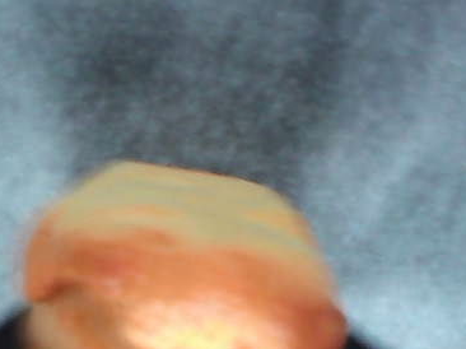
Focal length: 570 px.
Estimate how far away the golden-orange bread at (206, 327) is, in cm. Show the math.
True size ≈ 5.2 cm
Edges: (29, 317), (343, 336)
Size in the image = √((343 - 29)² + (336 - 317)²) = 315 px
Distance = focal length · true size / size in the image = 570 · 5.2 / 315 = 9.4 cm
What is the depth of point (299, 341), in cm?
9.3
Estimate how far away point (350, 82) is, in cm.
11.4
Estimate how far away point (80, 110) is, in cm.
12.3
